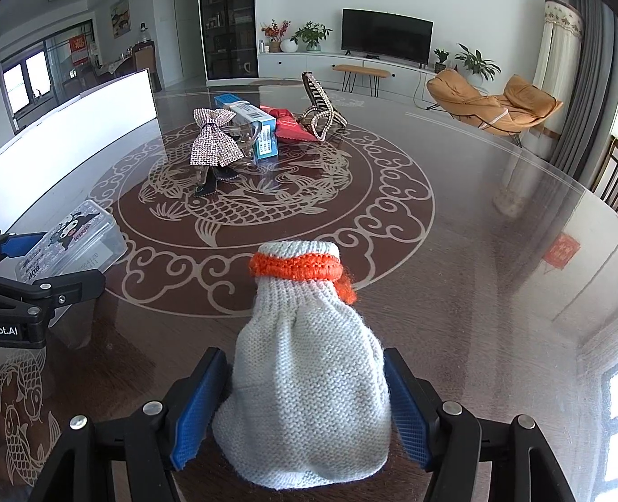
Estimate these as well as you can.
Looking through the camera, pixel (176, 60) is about 327 cm away.
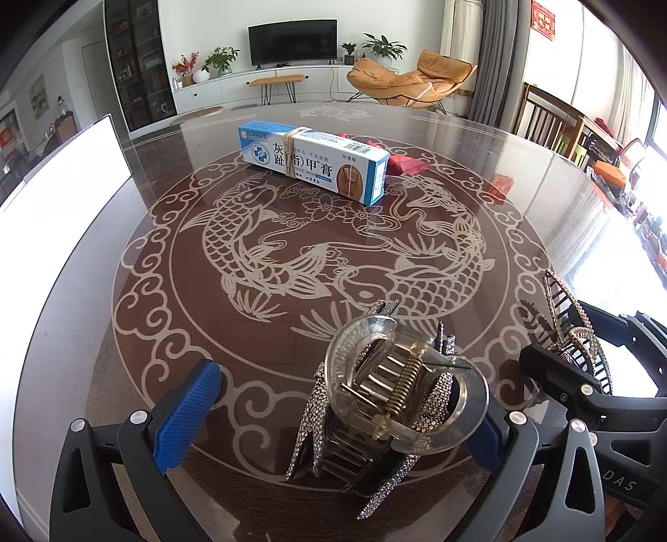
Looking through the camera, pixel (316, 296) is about 14 cm away.
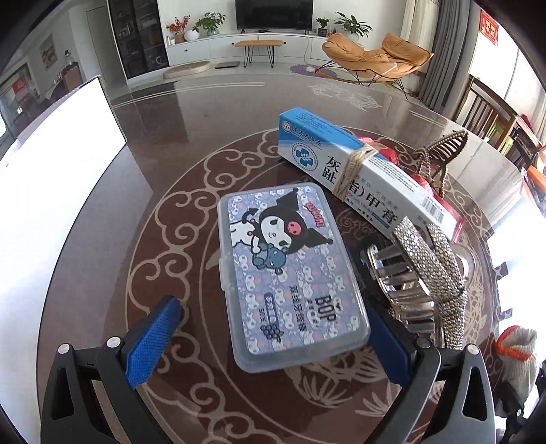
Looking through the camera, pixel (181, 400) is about 9 cm away.
